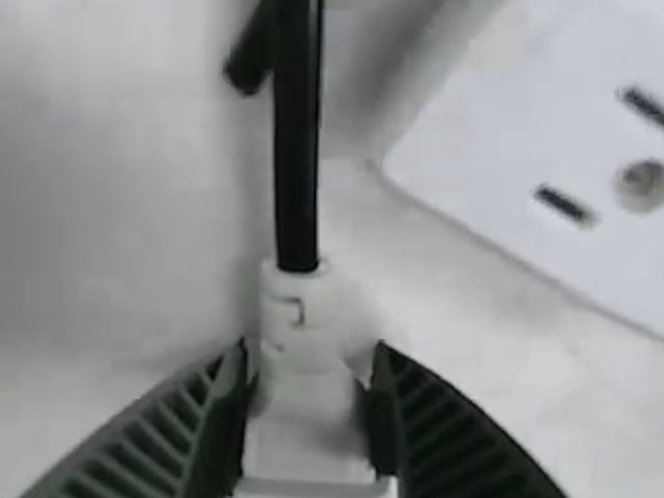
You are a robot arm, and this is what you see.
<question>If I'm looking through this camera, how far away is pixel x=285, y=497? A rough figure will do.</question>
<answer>12 cm</answer>
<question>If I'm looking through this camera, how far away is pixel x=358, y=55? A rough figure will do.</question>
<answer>10 cm</answer>
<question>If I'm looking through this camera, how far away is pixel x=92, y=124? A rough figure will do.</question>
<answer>11 cm</answer>
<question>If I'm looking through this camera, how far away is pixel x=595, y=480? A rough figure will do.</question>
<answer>15 cm</answer>
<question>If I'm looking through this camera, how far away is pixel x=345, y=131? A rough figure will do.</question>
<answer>11 cm</answer>
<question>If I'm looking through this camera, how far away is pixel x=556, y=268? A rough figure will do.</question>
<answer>10 cm</answer>
